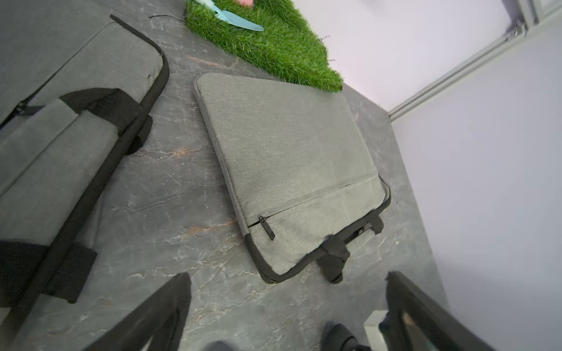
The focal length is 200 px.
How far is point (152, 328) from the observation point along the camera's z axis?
0.070 m

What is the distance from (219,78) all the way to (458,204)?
732 millimetres

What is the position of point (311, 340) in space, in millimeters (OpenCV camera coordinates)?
(42, 222, 278)

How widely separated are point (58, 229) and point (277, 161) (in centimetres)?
23.6

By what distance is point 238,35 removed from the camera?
0.362 m

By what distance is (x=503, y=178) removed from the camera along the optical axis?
0.532 m

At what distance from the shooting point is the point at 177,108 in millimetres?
288

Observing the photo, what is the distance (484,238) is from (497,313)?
17.2cm

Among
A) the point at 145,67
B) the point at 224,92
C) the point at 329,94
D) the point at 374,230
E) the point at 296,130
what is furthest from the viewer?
the point at 329,94

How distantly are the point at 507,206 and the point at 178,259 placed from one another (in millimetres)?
772

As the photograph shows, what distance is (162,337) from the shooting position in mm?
80

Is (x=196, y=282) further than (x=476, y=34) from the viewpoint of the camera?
No

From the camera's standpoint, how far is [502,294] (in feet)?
1.627

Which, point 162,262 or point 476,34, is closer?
point 162,262

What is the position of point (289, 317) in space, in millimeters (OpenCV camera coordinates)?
(11, 188, 272)

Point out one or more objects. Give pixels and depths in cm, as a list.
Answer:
- laptop bag (288, 152): 32.4 cm

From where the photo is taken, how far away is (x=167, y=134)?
0.871 ft

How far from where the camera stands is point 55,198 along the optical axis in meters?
0.163
